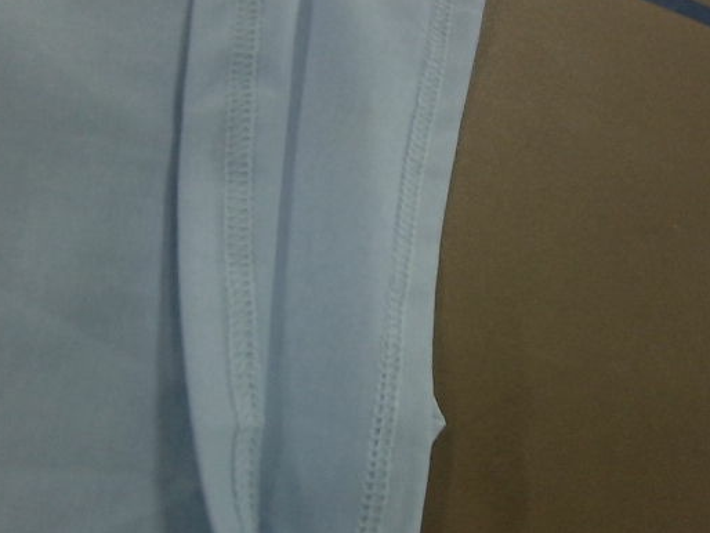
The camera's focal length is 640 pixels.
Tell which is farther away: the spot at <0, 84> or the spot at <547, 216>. The spot at <547, 216>
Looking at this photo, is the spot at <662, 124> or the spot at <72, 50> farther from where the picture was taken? The spot at <662, 124>
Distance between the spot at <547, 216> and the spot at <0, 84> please 167 mm
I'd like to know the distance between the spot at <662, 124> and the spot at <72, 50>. 204 mm
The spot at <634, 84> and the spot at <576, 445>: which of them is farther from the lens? The spot at <634, 84>
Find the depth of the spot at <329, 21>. 208 mm
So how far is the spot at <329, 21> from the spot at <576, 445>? 155 mm
